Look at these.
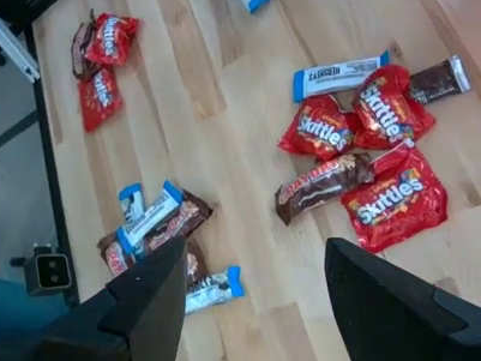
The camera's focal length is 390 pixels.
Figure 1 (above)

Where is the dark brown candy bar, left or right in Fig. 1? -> right
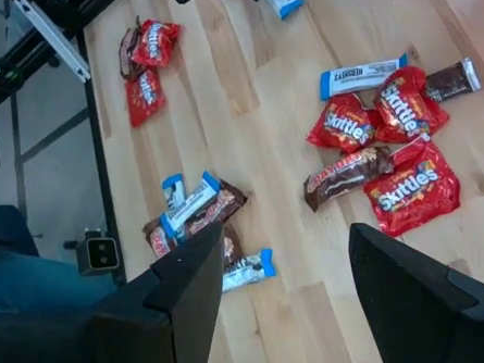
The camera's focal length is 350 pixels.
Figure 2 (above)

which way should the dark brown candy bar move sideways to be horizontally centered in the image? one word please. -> left
